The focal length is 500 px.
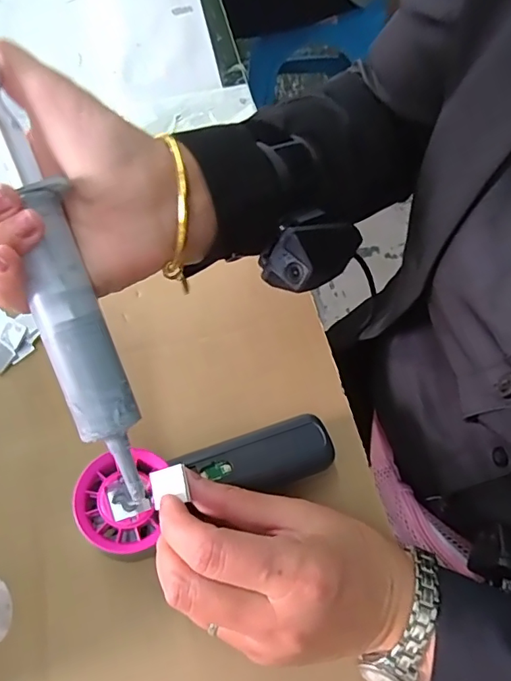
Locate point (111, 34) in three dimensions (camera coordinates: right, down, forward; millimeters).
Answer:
(-157, -326, 536)

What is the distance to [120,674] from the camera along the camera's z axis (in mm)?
274

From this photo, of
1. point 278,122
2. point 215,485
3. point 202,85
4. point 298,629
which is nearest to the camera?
point 298,629

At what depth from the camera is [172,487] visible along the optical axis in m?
0.26

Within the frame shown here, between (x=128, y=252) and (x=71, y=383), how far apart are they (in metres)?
0.07

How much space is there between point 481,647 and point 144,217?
25.6 cm

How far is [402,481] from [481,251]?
0.24 m

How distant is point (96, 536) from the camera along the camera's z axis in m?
0.25

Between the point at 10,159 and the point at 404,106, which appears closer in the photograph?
the point at 10,159

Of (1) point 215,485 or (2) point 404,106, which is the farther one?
(2) point 404,106

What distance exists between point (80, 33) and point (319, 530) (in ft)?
1.87

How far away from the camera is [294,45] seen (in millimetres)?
1109

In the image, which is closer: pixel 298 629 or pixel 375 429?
pixel 298 629

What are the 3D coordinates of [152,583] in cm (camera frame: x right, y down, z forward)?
(-6.6, 15.5, 30.4)

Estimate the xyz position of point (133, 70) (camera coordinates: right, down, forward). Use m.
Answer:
(-0.131, -0.282, 0.526)

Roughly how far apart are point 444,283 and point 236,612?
17.7 centimetres

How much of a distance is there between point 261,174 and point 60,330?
13.7cm

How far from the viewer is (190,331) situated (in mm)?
376

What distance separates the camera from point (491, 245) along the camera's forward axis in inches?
8.87

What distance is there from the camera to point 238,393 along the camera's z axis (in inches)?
15.24

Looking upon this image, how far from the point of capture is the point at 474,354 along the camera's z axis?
24.4 centimetres

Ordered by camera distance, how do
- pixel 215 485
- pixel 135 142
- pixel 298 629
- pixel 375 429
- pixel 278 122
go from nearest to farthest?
pixel 298 629
pixel 135 142
pixel 215 485
pixel 278 122
pixel 375 429

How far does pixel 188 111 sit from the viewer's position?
0.50m
